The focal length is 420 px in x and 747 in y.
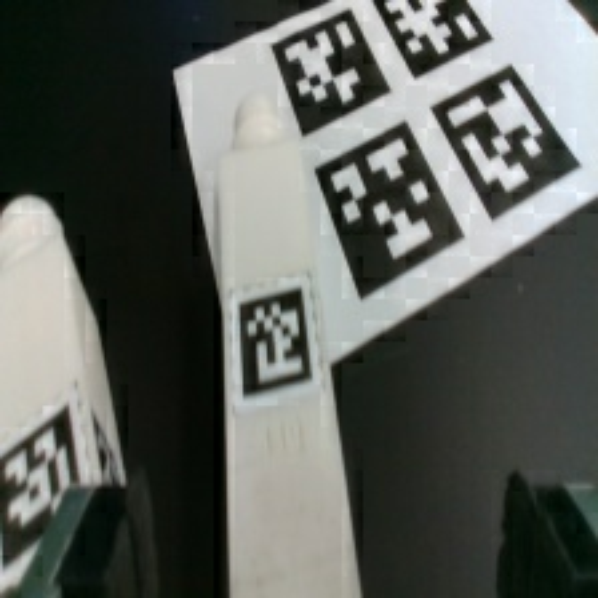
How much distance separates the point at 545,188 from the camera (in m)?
0.184

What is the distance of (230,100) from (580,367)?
0.546ft

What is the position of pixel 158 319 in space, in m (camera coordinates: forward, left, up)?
(0.167, 0.057, -0.005)

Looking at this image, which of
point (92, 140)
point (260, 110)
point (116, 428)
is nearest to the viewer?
point (116, 428)

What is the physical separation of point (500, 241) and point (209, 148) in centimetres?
13.2

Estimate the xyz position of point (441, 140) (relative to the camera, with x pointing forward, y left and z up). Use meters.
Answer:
(0.198, -0.065, 0.041)

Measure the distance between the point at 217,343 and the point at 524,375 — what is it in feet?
0.369

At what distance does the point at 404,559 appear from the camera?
0.425 ft

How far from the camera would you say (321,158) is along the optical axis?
0.197m

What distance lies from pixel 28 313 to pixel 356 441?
10.8 cm

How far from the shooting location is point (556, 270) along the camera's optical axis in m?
0.168

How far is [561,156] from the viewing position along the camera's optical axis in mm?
191

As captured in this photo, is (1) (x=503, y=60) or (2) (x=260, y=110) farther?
(1) (x=503, y=60)

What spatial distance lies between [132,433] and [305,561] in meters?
0.078

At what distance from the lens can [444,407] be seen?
0.148 metres

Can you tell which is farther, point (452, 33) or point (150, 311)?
point (452, 33)

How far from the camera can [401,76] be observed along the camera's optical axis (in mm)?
217

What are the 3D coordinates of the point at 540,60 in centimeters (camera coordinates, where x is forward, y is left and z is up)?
(21.8, -12.2, 6.8)

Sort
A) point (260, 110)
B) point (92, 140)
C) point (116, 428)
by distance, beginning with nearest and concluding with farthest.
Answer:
point (116, 428) → point (260, 110) → point (92, 140)

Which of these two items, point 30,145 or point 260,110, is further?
point 30,145

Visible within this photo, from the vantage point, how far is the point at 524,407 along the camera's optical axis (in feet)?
0.480

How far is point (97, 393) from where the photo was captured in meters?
0.134
